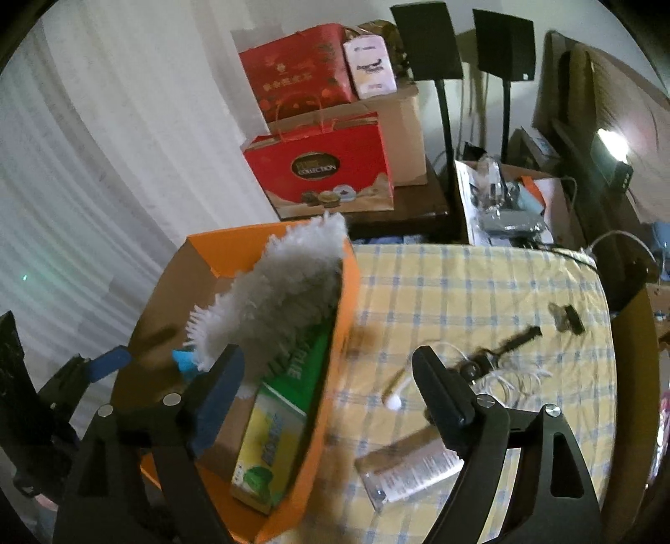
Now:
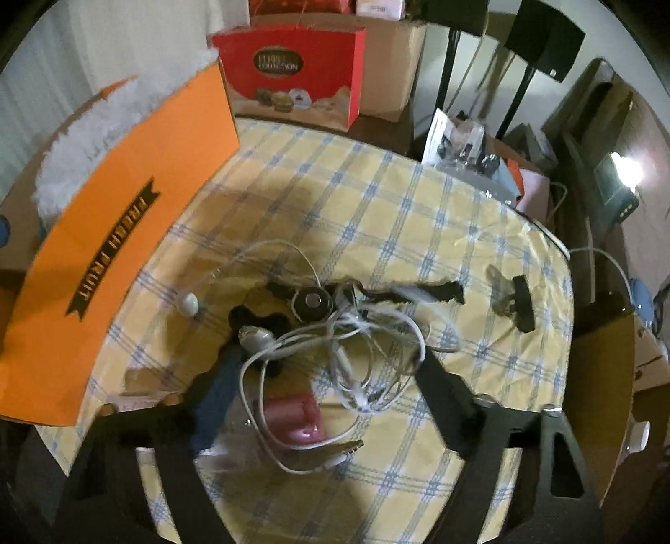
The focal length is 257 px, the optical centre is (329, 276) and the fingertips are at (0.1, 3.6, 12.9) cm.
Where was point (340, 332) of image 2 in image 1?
[490, 381]
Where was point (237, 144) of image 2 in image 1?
[359, 274]
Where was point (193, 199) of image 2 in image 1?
[352, 328]
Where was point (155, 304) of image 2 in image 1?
[362, 409]
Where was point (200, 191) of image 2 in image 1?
[354, 321]
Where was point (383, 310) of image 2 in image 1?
[506, 360]
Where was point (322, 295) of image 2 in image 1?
[474, 365]
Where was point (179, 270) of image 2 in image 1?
[372, 382]
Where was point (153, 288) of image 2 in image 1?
[354, 400]
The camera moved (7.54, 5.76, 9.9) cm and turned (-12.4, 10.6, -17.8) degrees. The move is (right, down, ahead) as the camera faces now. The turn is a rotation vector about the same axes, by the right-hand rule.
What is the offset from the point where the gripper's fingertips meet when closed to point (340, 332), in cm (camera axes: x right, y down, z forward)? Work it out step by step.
In image 1: (490, 381)
Lens distortion: too large to triangulate
Depth by eye ≈ 13.6 cm
Right of the camera = (x - centre x) * depth / focal length = (340 - 329) * 13.6 / 257 = 0.6 cm
Down from the camera = (y - centre y) * depth / focal length = (332 - 276) * 13.6 / 257 = 3.0 cm
Offset = (right, down, depth) - fingertips = (0.6, 3.0, 13.6) - (0.1, 3.6, 12.9) = (0.5, -0.6, 0.7) cm
Is that point where the fingertips would close? maybe
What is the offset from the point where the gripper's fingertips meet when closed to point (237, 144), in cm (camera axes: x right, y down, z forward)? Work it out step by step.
In image 1: (359, 274)
Lens distortion: too large to triangulate
Depth by eye ≈ 20.6 cm
Right of the camera ≈ -8.5 cm
Down from the camera ≈ -12.4 cm
Offset = (right, down, depth) - fingertips = (-8.5, -12.4, 20.6) - (0.1, 3.6, 12.9) = (-8.6, -16.0, 7.7) cm
Is that point where the fingertips would close? no
